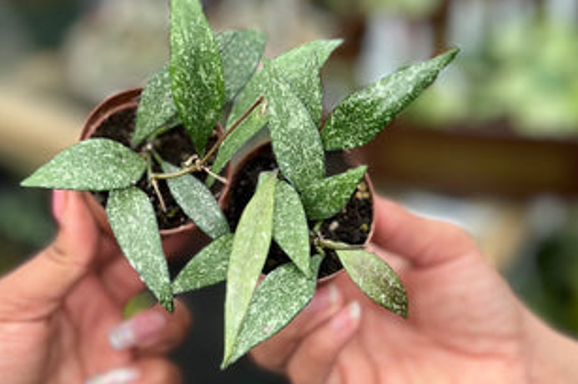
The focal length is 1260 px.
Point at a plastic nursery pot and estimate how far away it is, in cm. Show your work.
Location: (166, 145)
Opposite edges: (106, 96), (191, 249)
Span in the image = √((191 − 106)² + (249 − 96)²) = 175 px
Physical span ≈ 7.0 cm
Depth = focal length × physical span / span in the image = 1260 × 7.0 / 175 = 50.4 cm
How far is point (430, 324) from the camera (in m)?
0.56
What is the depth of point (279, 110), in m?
0.45
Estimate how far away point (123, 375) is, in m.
0.56
